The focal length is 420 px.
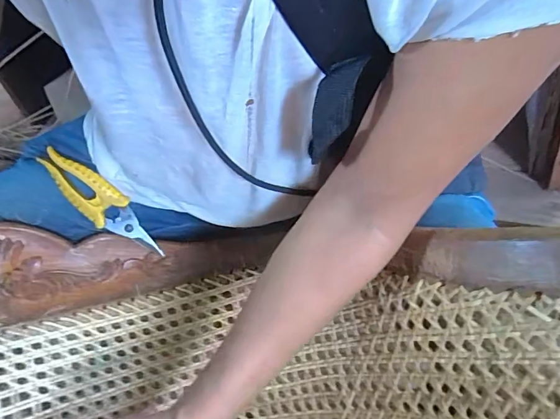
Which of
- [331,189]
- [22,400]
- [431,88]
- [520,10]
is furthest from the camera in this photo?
[22,400]

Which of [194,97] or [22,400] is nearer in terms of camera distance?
[194,97]

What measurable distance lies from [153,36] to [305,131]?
12.3cm

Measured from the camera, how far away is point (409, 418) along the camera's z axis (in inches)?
13.41

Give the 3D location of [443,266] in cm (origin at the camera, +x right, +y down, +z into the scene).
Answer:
(11.9, 4.2, 30.2)

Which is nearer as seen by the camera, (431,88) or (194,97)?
(431,88)

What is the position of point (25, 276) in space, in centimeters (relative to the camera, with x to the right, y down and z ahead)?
(-27.0, 7.1, 44.1)

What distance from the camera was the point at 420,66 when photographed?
0.224 m

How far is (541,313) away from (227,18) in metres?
0.255

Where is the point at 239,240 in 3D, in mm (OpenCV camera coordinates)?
(-49, 37, 505)

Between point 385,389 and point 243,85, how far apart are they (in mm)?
275

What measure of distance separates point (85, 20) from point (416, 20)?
0.683 ft

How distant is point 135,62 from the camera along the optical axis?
295mm

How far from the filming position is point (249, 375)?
322 mm

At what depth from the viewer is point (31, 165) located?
495 millimetres

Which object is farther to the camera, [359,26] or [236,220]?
[236,220]

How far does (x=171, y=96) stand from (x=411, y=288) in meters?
0.236

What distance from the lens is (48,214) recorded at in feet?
1.566

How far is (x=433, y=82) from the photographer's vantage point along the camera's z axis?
0.720 feet

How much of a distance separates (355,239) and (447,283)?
0.072 m

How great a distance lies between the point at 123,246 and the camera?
0.495 m

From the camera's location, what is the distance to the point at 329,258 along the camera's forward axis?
311 mm

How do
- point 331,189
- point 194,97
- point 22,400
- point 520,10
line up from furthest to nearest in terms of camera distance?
point 22,400
point 331,189
point 194,97
point 520,10
